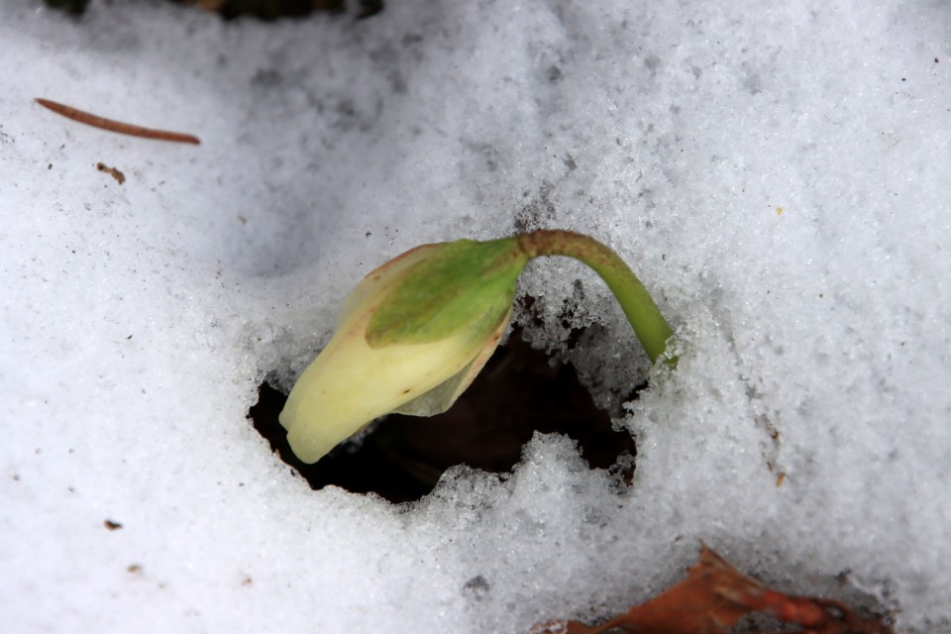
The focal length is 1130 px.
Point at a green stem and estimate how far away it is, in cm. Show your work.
Position in the image: (614, 280)
Edges: (543, 229), (676, 360)
Size in pixels = sqrt((676 - 543)^2 + (360 - 229)^2) = 187 px
Real size: about 1.7 cm
Depth = focal length * real size / size in pixels = 1130 * 1.7 / 187 = 10.3 cm
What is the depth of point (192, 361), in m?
0.111
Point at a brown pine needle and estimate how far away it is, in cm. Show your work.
Position in the image: (114, 123)
Edges: (37, 101), (199, 143)
Size in pixels = sqrt((199 - 37)^2 + (143 - 101)^2) = 167 px
Real size: about 1.8 cm
Depth = focal length * real size / size in pixels = 1130 * 1.8 / 167 = 12.2 cm
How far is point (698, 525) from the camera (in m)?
0.106
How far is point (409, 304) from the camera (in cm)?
9.8
